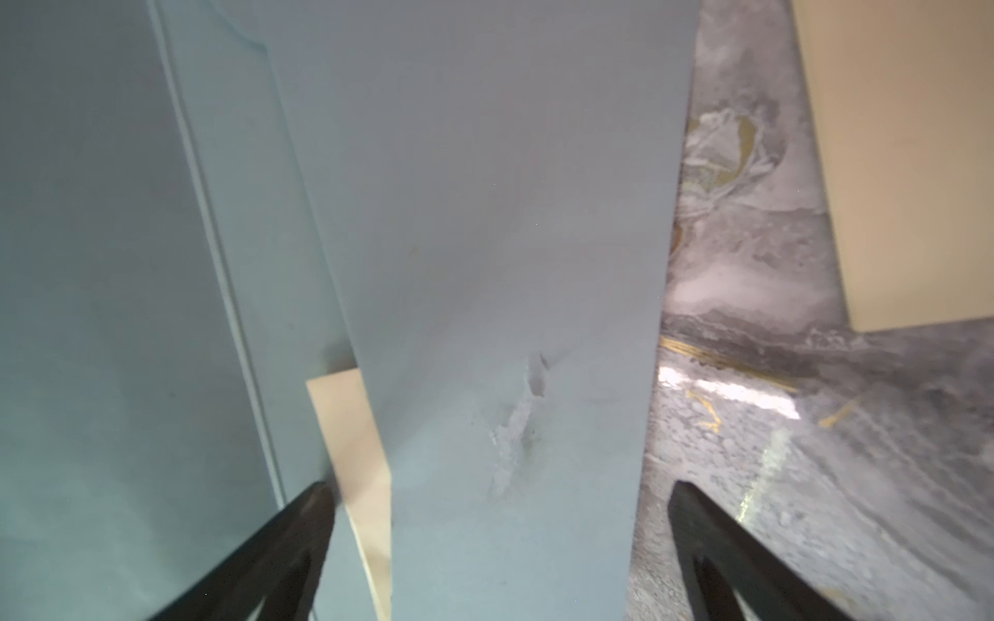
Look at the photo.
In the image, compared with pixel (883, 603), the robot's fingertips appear higher.
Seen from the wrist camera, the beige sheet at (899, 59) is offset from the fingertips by 7.9 cm right.
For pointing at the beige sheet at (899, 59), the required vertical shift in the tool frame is up.
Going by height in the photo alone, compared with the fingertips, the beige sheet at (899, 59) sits higher.
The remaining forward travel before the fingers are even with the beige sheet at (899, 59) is 2.0 cm.
